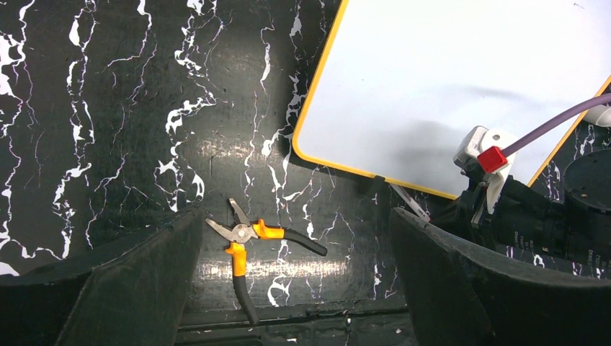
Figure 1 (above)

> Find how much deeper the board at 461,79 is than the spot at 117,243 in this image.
9.7 inches
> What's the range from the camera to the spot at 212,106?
13.9 inches
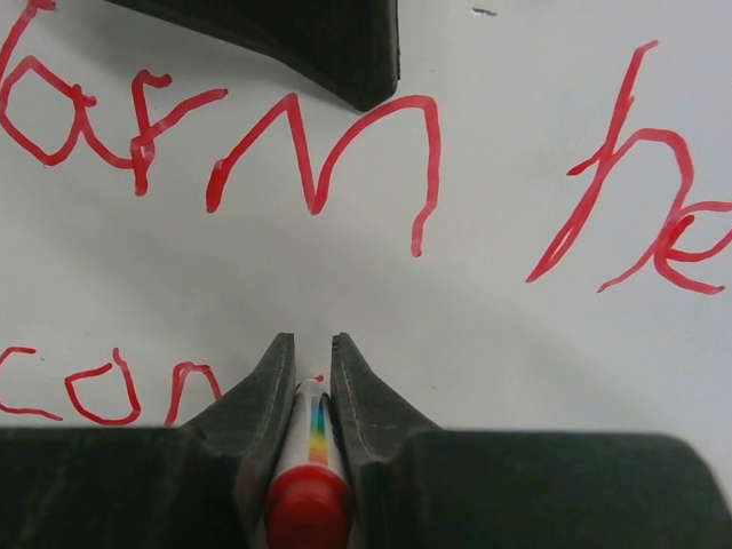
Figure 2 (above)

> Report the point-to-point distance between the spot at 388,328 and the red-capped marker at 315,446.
3.5 inches
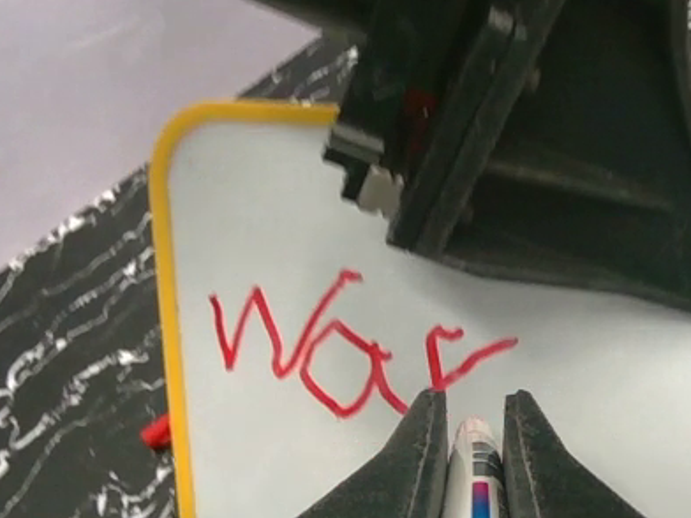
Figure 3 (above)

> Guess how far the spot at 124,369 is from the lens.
20.4 inches
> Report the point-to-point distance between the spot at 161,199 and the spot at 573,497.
7.1 inches
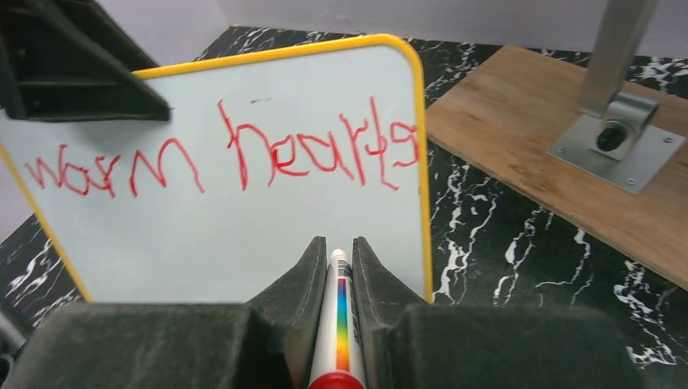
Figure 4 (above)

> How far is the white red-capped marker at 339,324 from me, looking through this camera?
3.5 inches
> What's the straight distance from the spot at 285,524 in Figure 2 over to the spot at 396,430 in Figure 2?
0.9 inches
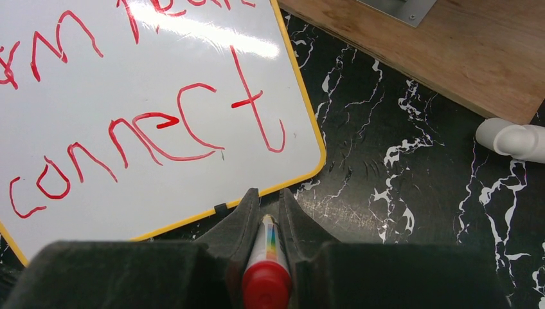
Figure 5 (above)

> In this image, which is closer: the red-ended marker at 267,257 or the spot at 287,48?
the red-ended marker at 267,257
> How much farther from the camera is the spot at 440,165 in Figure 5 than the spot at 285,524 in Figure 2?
10.0 inches
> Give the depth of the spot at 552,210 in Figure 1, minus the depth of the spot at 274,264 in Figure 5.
8.7 inches
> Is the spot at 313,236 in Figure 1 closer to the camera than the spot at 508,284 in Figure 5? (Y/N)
N
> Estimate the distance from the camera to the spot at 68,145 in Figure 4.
10.4 inches
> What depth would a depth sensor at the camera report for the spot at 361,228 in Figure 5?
12.1 inches
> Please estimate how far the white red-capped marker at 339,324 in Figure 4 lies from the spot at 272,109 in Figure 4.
7.2 inches
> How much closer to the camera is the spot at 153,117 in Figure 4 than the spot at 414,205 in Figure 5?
2.6 inches
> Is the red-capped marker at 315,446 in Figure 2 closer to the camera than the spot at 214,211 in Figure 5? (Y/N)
Y
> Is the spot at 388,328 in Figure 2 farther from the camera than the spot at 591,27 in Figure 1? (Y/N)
N
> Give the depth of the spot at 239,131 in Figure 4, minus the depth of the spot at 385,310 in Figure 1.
-6.4 inches
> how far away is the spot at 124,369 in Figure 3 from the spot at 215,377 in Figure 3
11.4 inches
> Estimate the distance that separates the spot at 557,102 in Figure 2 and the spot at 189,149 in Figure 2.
3.9 inches
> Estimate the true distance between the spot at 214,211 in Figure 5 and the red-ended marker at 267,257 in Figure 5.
9.2 inches
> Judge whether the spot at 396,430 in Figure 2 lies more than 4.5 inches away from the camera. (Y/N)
N
